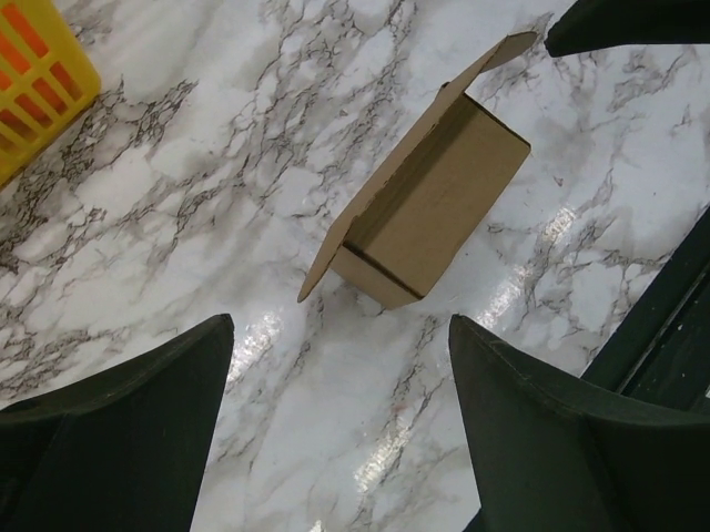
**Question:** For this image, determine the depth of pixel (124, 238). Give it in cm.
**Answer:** 31.9

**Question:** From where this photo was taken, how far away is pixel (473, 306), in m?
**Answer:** 0.331

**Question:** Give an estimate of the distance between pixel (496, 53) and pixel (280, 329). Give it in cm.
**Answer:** 22.2

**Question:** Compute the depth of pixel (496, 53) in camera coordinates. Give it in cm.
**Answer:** 20.6

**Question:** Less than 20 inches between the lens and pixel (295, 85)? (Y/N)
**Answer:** Y

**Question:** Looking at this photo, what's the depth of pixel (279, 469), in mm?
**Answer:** 304

